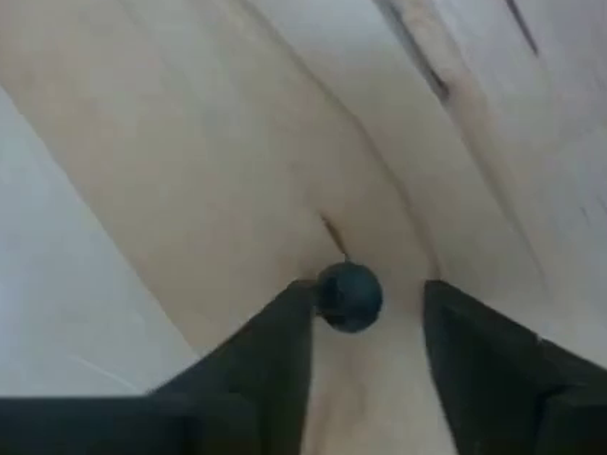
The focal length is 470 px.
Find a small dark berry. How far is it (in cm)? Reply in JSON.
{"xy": [349, 297], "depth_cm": 10.0}
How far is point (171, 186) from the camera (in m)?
0.103
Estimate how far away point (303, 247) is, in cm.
10.4
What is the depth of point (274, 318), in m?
0.083
